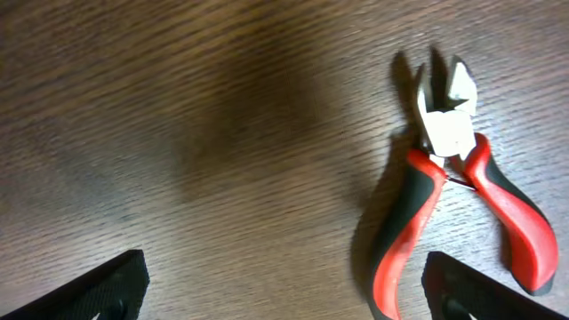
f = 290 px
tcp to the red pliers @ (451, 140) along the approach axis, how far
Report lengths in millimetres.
approximately 12 millimetres
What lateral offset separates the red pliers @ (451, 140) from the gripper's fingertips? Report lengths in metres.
right by 0.052 metres
